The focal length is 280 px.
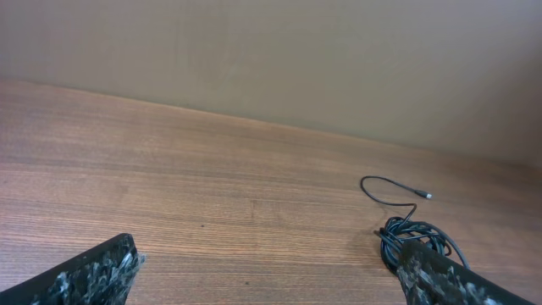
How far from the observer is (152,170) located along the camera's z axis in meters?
0.386

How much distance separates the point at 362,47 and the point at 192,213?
1.601ft

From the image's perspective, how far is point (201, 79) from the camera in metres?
0.579

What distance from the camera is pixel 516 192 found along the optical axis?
2.097 ft

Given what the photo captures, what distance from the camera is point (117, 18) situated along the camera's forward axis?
498 mm

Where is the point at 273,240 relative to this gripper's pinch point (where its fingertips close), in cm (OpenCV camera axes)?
(0.4, 7.1, 23.7)

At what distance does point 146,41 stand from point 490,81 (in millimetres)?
801

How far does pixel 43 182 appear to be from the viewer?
31.8 centimetres

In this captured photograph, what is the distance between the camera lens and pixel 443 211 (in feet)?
1.597

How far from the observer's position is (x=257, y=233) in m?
0.335

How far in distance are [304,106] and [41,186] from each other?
0.498m

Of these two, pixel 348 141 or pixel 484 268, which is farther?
pixel 348 141

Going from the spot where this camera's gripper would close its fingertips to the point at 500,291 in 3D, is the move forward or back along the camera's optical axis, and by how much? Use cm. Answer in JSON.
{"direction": "back", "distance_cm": 3.4}

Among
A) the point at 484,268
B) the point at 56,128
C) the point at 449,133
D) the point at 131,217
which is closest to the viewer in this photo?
the point at 131,217

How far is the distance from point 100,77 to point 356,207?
54.7 centimetres

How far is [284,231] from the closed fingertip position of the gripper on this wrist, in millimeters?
261

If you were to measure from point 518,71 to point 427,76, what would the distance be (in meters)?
0.242

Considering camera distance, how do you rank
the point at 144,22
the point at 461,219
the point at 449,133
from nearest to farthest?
1. the point at 461,219
2. the point at 144,22
3. the point at 449,133

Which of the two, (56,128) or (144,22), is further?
(144,22)

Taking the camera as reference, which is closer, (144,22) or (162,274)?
(162,274)

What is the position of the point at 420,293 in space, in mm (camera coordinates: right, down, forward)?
(46, 43, 83)

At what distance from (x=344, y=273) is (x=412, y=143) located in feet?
1.791

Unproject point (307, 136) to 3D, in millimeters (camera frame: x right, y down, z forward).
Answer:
(81, -37, 613)

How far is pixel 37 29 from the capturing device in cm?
48.9

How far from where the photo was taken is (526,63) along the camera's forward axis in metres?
0.660

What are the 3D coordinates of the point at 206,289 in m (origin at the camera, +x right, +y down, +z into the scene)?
(-0.062, 0.129, 0.258)

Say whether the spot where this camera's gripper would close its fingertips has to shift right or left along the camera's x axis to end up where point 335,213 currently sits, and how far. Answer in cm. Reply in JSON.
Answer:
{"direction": "right", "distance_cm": 9.6}
